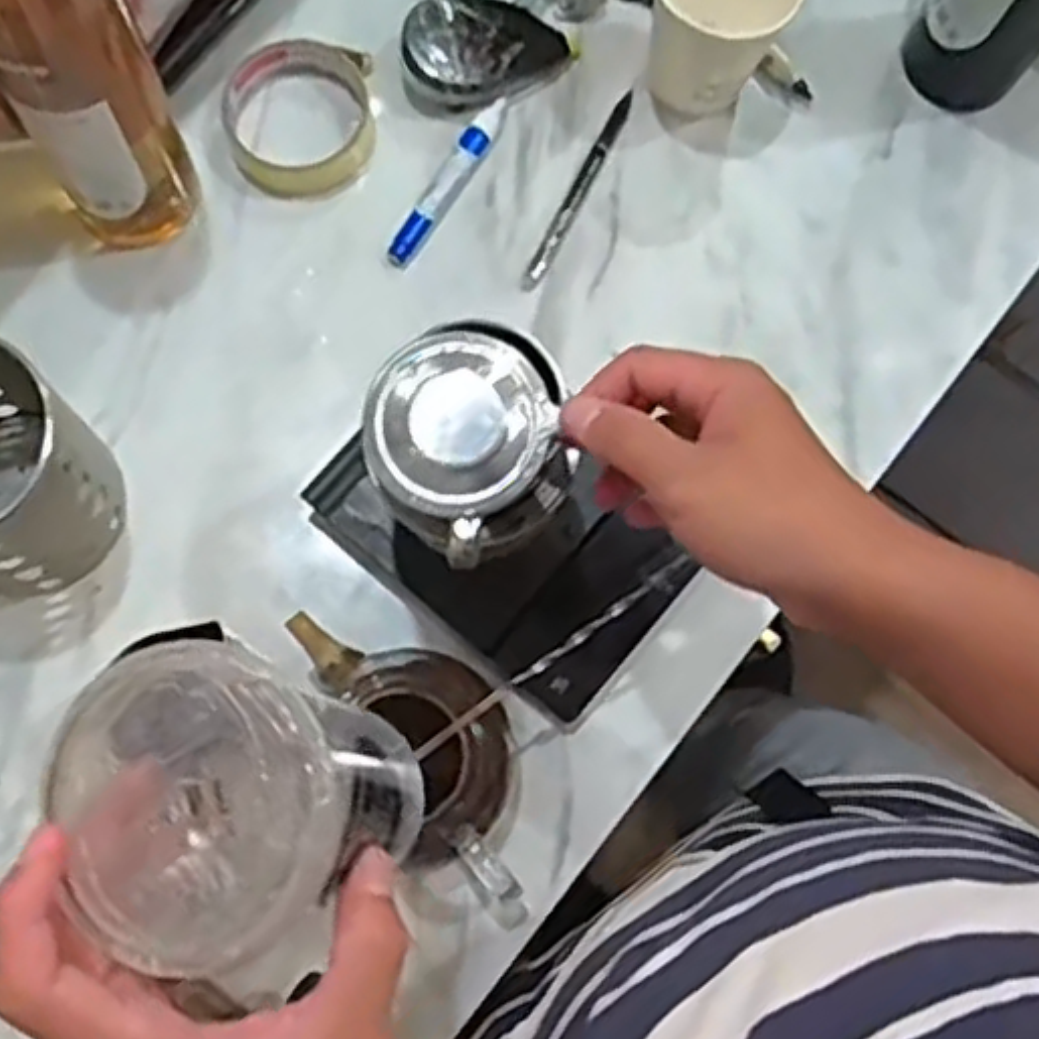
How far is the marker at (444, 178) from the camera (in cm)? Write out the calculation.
Edge pixels: (504, 100), (395, 267)
Physical span across the line of sight: about 11.4 cm
Span in the image = sqrt((504 - 395)^2 + (267 - 100)^2) = 199 px
Focal length: about 1180 px
Distance = focal length * physical span / span in the image = 1180 * 11.4 / 199 = 67.6 cm
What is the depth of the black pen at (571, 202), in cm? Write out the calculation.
Edge pixels: (632, 90), (526, 289)
Physical span across the line of sight: about 13.0 cm
Span in the image = sqrt((632 - 526)^2 + (289 - 90)^2) = 225 px
Distance = focal length * physical span / span in the image = 1180 * 13.0 / 225 = 68.2 cm
